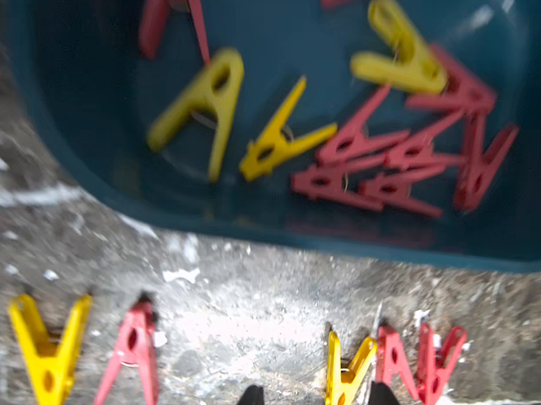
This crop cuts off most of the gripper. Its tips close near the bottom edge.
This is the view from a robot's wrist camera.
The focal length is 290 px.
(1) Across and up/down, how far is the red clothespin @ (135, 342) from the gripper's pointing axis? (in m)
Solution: 0.095 meters left, 0.033 meters down
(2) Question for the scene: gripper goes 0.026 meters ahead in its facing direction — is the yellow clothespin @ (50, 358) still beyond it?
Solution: yes
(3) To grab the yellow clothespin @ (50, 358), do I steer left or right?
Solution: left
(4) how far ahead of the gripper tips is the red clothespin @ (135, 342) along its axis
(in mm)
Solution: approximately 53 millimeters
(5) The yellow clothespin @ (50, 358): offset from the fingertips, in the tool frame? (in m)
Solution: 0.128 meters left, 0.030 meters down, 0.040 meters forward
